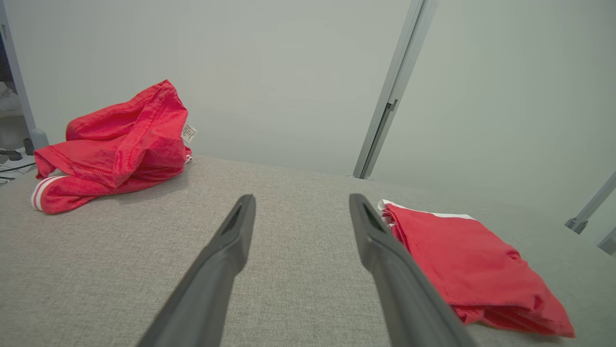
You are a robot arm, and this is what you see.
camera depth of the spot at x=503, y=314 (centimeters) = 21.5
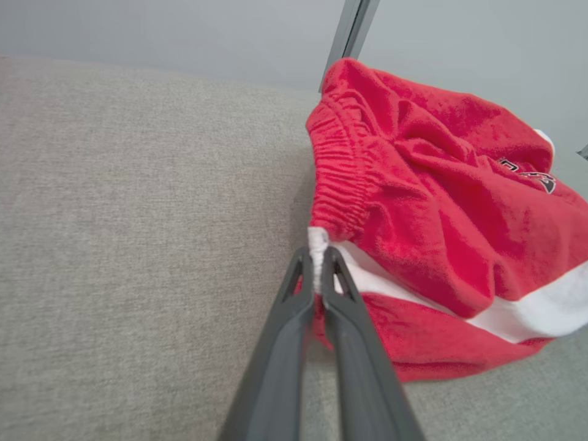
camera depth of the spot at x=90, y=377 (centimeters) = 11.0
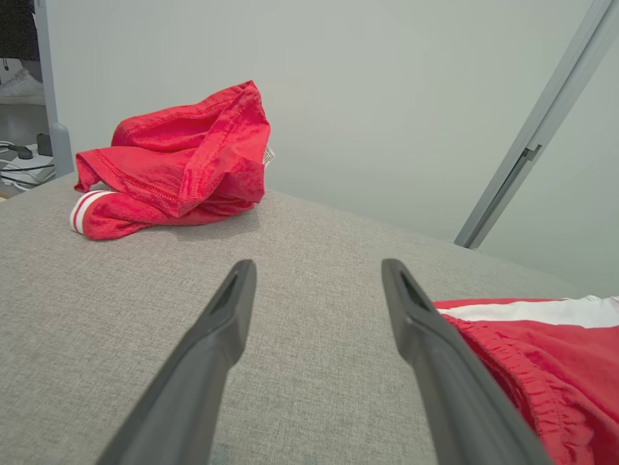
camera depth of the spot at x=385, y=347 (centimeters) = 22.7
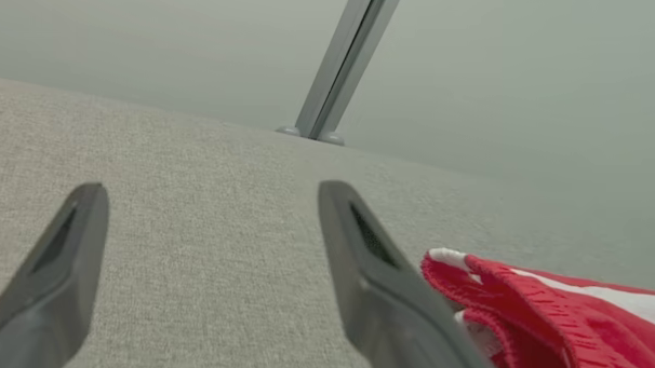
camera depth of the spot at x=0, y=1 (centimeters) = 53.9
